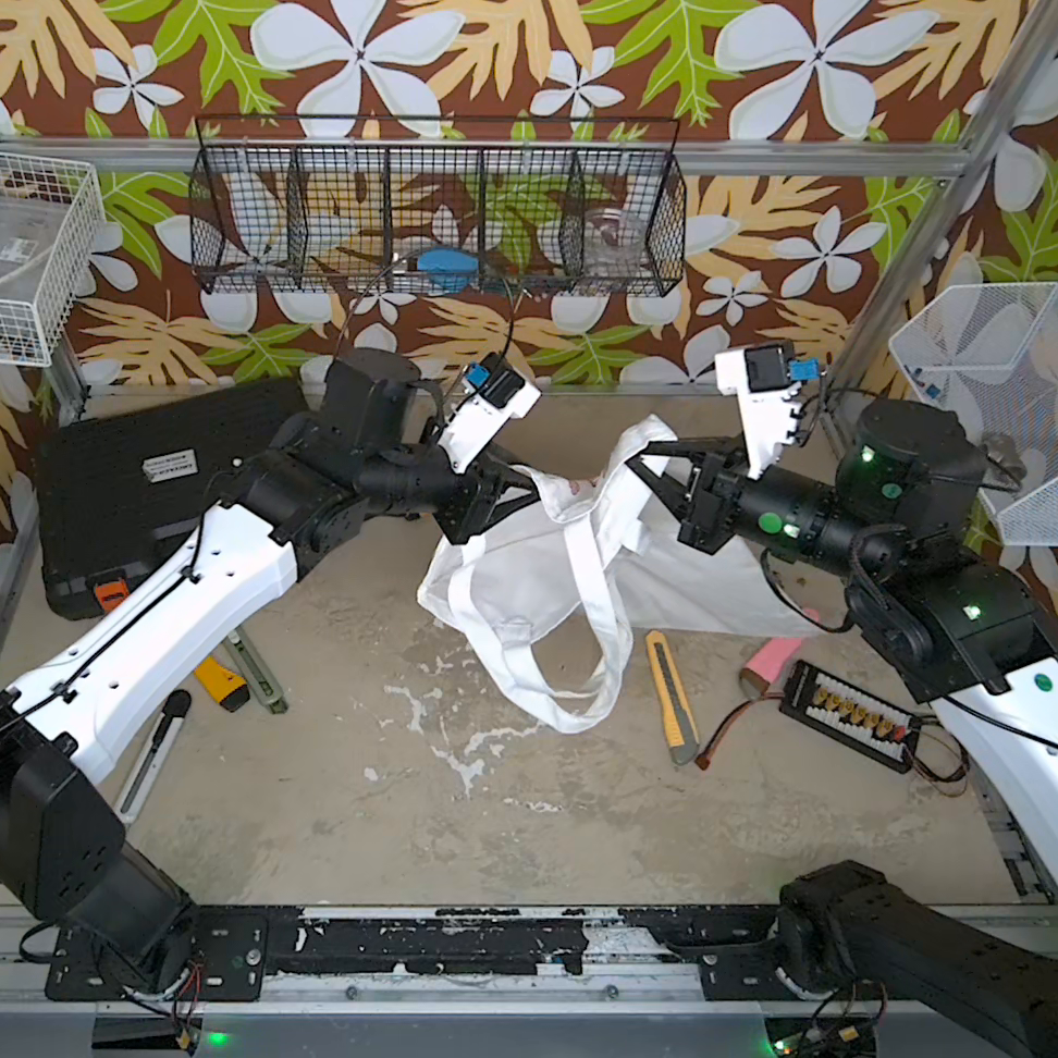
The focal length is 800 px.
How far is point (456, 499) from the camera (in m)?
0.643
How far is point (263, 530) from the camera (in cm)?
52.0
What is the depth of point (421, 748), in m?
0.890
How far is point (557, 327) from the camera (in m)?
1.184
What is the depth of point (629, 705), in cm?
91.9
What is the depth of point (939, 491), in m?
0.448
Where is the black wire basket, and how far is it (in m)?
(540, 207), 0.993 m
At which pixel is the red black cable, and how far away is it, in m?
(730, 715), 0.909 m
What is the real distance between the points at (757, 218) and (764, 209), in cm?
1.3
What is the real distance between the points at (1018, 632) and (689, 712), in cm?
48.3
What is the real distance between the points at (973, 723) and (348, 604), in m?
0.697
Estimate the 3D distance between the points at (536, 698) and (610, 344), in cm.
67.9
